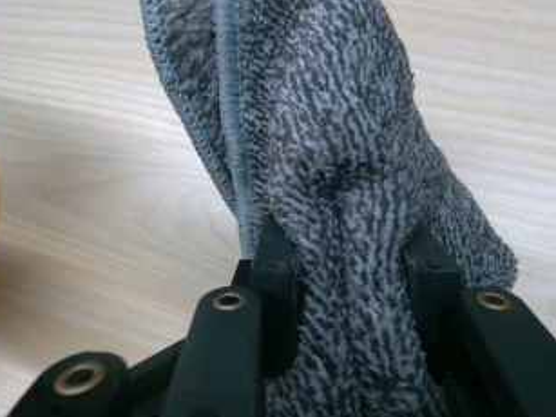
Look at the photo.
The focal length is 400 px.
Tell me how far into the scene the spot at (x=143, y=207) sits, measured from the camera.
About 20.2 centimeters.
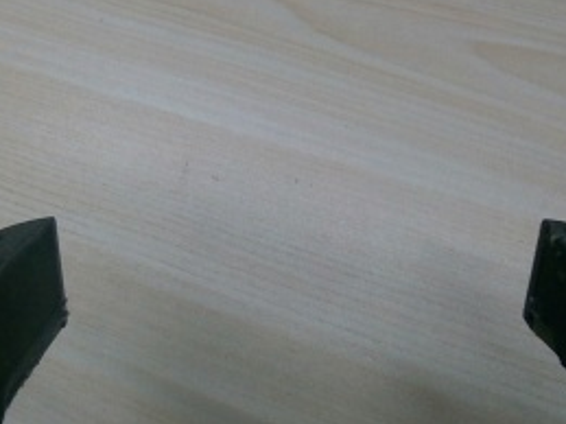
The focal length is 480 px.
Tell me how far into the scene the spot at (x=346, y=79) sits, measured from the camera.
About 16.4 centimeters.
